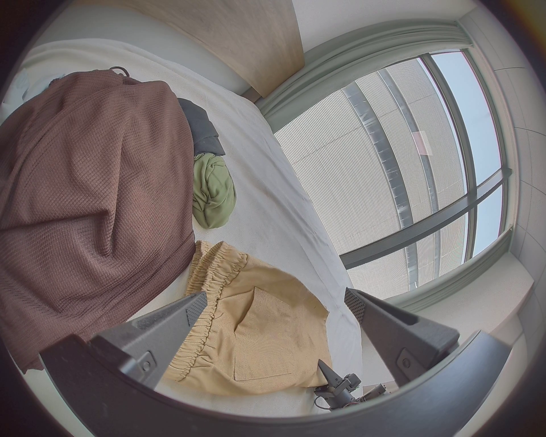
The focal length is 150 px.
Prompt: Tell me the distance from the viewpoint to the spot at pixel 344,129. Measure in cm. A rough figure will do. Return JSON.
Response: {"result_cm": 95}

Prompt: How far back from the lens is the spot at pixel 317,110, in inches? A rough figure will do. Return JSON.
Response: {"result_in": 37}

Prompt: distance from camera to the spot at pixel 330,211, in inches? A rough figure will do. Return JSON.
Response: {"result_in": 50}

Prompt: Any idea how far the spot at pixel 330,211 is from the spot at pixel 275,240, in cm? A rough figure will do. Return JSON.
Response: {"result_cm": 103}

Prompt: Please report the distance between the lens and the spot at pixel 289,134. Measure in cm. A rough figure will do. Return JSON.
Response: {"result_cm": 106}

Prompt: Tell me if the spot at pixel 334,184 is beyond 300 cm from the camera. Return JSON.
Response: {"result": false}

